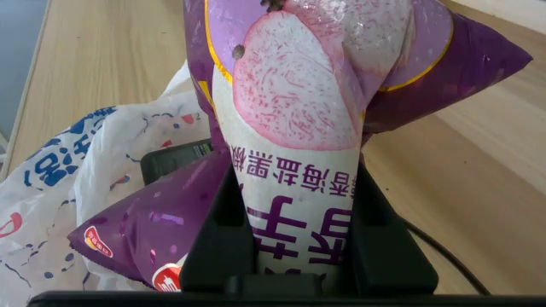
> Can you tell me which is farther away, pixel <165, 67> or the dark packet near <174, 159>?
Pixel <165, 67>
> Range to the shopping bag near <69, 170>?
About 19.3 centimetres
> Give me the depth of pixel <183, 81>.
About 23.5 centimetres
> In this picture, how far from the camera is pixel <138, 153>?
About 21.5 centimetres
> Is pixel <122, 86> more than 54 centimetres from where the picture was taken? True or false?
False
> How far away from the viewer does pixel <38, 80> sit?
About 34.8 centimetres
